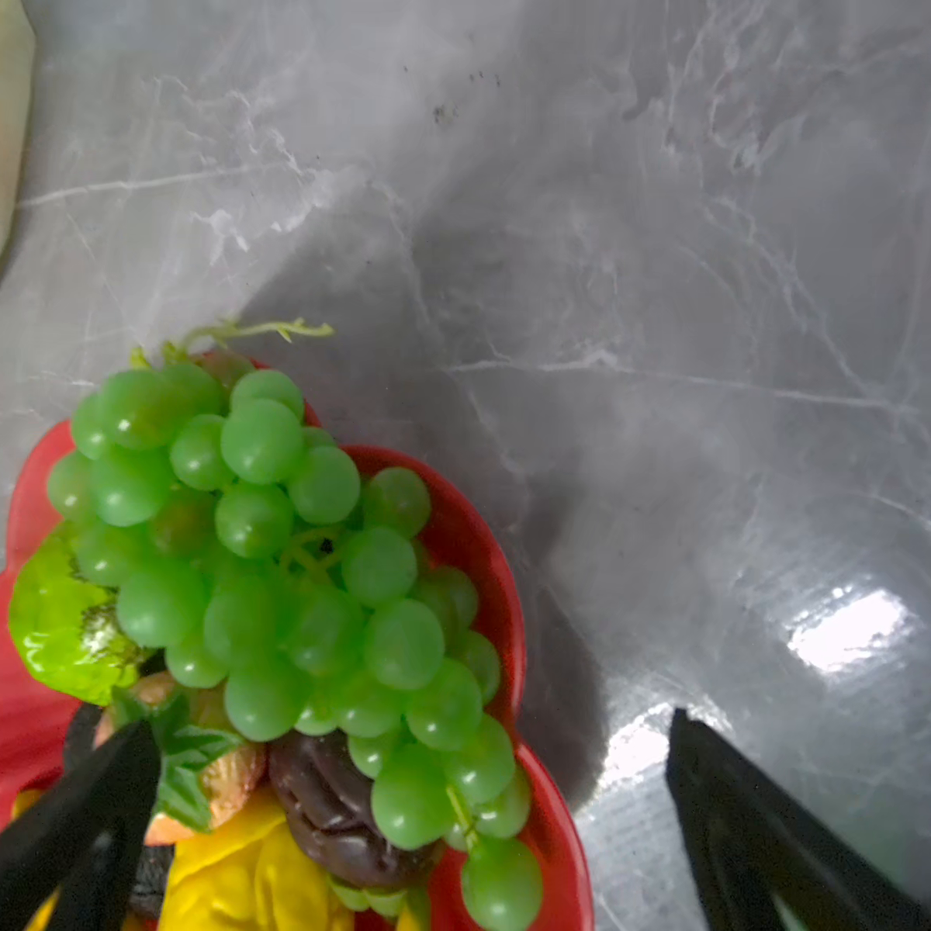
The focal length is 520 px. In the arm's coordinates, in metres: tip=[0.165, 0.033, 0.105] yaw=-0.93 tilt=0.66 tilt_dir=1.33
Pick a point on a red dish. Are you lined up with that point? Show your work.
Red dish: at (15, 712)
Spot straight below the gripper: (449, 695)
Error right in the picture ≈ -0.214 m
Error up in the picture ≈ -0.054 m
Picture right, in the arm's axes = (cos(yaw), sin(yaw)) = (cos(-0.93), sin(-0.93)) = (0.598, -0.802)
Picture up, in the arm's axes = (-sin(yaw), cos(yaw)) = (0.802, 0.598)
Move = error right × picture right + error up × picture up = -0.214 × (0.598, -0.802) + (-0.054) × (0.802, 0.598) = (-0.171, 0.139) m
New position = tip + move = (0.165, 0.033) + (-0.171, 0.139) = (-0.006, 0.172) m
Distance to move = √((-0.171)² + 0.139²) = 0.220 m
Lined up (within 0.02 m)? 0.220 ≥ 0.02, so no
